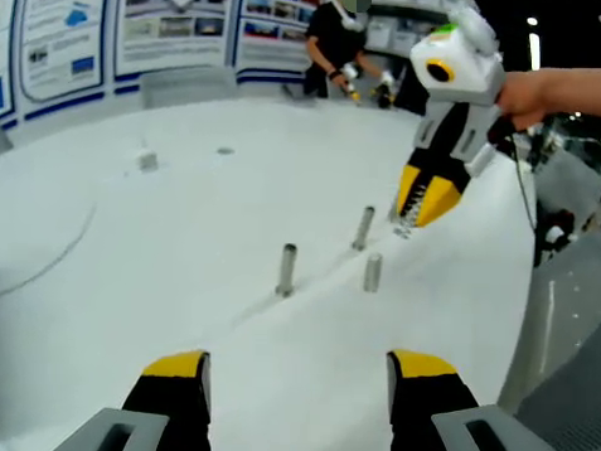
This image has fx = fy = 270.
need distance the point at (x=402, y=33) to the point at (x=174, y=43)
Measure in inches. About 84.9 in.
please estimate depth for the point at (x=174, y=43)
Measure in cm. About 154.6 cm.
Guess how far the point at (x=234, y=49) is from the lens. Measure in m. About 1.908 m.
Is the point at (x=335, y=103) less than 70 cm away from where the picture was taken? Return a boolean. False
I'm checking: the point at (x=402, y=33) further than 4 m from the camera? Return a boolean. False
